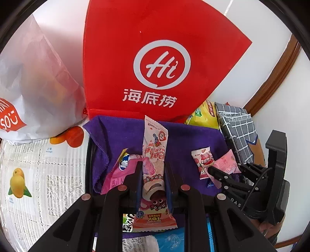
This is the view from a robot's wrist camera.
How far back from the lens is the point at column 104, row 120? Report lengths in mm. No need to be exact. Tell me briefly.
Answer:
I'd say 213 millimetres.
Along the viewing direction, how far away is the point at column 163, row 76? Report lengths in mm. No need to be exact. Tell me briefly.
Answer:
I'd say 165 millimetres.
Is the long pink snack bar located at column 154, row 155 or the purple cloth located at column 184, row 139 the nearer one? Tell me briefly.
Answer:
The long pink snack bar is closer.
Estimate how far the long pink snack bar located at column 154, row 155 lies from the purple cloth located at column 184, row 139 in the physical scene. Report lengths in mm. No need to be exact. Tell me briefly.
Answer:
~186 millimetres
Find the depth of the point at column 218, row 87. Report lengths in mm. No need to be exact. Tell me briefly.
Answer:
It's 359 millimetres away.
Distance, the point at column 83, row 185 to the point at column 194, row 128? Report lengths in mm. No need to be exact. Tell me briefly.
Answer:
I get 275 millimetres.
Tell me: the point at column 194, row 128 or the point at column 77, row 173, which is nearer the camera? Tell me briefly.
Answer:
That's the point at column 77, row 173.
